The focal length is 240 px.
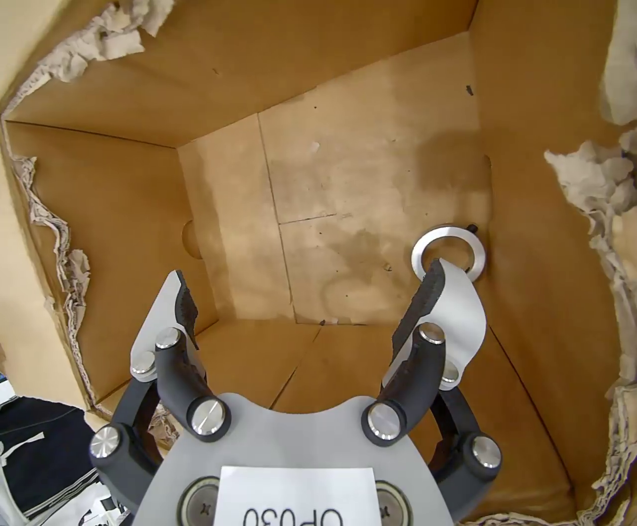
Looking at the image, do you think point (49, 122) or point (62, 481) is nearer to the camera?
point (49, 122)

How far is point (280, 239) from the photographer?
25.1 centimetres

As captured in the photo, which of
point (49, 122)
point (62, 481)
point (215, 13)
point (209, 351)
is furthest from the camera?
point (62, 481)

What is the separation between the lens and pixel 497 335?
0.531ft

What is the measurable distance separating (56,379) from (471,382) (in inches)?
12.20

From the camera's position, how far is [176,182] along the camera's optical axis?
0.902 feet

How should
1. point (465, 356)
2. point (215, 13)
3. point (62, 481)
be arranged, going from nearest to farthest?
1. point (465, 356)
2. point (215, 13)
3. point (62, 481)

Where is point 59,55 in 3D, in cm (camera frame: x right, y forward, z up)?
(-12.6, 11.1, 10.6)

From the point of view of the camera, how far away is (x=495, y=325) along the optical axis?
0.539ft

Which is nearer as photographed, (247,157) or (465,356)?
(465,356)

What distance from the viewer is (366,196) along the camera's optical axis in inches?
8.10

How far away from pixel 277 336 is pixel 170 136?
233 mm

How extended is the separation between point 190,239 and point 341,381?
0.23 m

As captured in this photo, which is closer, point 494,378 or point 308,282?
point 494,378

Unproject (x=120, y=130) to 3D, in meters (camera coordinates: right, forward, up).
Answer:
(-0.162, 0.207, 0.113)

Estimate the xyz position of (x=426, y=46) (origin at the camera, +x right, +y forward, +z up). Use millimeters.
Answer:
(91, 161, 155)

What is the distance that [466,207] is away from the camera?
6.91 inches

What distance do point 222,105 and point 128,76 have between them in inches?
2.93

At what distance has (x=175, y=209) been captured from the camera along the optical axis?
272mm

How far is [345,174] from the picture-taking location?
0.21 metres

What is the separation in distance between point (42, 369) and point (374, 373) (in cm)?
27.0

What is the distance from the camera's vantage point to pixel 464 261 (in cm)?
18.3

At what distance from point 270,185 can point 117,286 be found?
16.8cm
